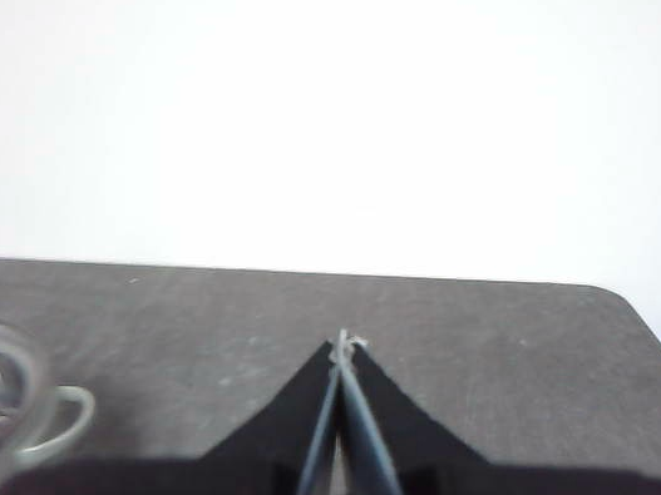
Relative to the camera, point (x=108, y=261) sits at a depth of 90.1 cm.
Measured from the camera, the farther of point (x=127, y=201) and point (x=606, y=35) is point (x=127, y=201).
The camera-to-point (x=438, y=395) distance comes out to 63.6 cm.
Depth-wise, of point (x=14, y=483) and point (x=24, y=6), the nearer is point (x=14, y=483).
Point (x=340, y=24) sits 71.9 cm from the camera.
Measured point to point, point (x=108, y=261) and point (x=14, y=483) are 90.4 cm apart.
